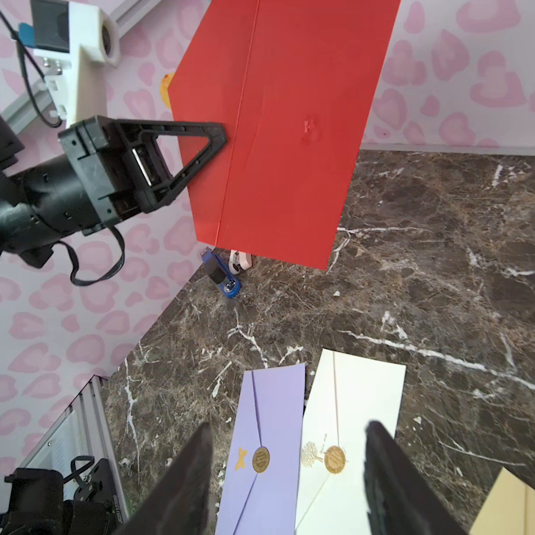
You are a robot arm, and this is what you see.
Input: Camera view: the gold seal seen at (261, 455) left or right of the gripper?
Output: Left
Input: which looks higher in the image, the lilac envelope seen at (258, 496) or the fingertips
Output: The fingertips
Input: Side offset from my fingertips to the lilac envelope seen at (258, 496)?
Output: Left: 3.4 centimetres
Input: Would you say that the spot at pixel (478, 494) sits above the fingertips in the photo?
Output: No
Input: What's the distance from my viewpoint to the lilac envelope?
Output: 35.3 centimetres
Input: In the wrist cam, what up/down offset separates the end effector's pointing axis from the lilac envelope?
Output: Down: 29.4 centimetres
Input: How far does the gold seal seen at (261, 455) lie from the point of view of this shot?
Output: 37.7 centimetres
